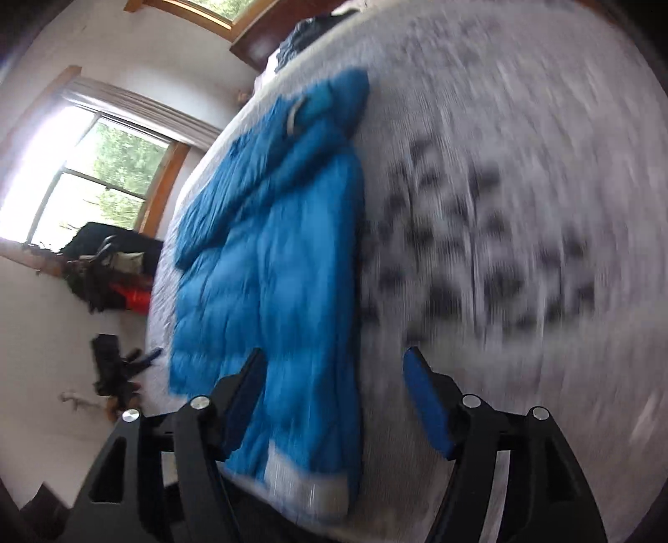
Does the surface at [516, 431] lie farther from the camera than the surface at [245, 148]? (yes/no) no
Does the surface at [507, 300] lie farther from the camera than the surface at [351, 222]? (yes/no) no
How far are the surface at [351, 222] and the surface at [519, 138] from each other? Measure in millimeters. 136 mm
please estimate depth for the surface at [350, 274]
Measure in millimeters. 163 mm
How far off is the surface at [507, 300] from the surface at [245, 148]? Measure in millimeters. 358 mm
Let me know the depth of the surface at [519, 138]. Measure in millimeters. 115 mm
Estimate the distance from the camera to the surface at [277, 385]. Measure in millimeters. 170 mm
